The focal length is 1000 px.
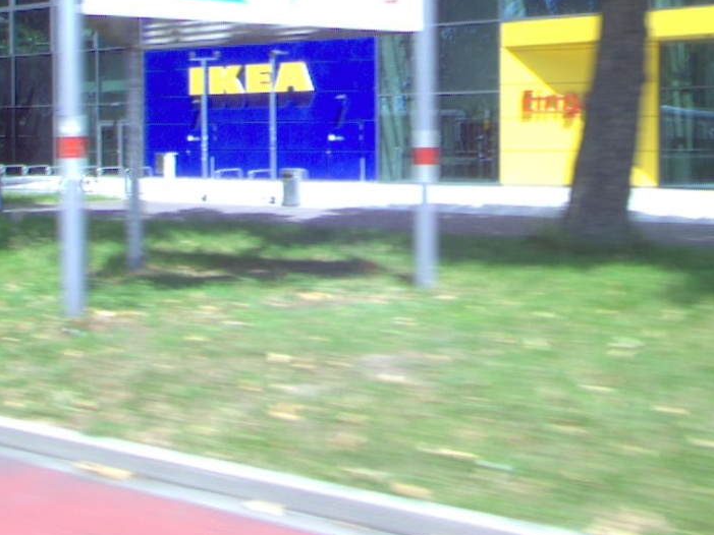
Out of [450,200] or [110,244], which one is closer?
[110,244]

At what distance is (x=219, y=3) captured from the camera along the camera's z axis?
25.0 feet

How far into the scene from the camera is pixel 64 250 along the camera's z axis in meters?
12.0

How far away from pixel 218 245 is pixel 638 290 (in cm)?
590

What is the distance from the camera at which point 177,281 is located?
9.43 m

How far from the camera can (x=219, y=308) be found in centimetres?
796

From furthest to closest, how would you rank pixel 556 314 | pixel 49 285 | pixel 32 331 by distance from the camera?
pixel 49 285 → pixel 556 314 → pixel 32 331

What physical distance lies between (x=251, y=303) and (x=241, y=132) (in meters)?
29.9

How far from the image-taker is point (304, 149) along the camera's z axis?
36278 mm

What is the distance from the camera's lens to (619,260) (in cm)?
1145

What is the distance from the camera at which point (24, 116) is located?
44216 mm

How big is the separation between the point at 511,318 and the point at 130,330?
2.77 metres

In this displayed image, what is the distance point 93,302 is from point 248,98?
30.1m

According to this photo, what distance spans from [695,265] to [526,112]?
21768 mm

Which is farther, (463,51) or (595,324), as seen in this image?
(463,51)

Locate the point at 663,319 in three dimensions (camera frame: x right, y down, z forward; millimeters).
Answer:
(2266, 362, 7574)

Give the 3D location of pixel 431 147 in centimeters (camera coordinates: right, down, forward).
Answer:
(68, -106, 918)

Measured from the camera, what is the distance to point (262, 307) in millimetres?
7926

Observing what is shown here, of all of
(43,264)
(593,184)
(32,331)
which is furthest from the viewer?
(593,184)

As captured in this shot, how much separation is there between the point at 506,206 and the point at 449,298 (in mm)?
17457

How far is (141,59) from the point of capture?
33.4 ft

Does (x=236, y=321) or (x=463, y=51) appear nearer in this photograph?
(x=236, y=321)

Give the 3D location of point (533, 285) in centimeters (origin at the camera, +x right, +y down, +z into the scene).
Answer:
(157, 15, 909)
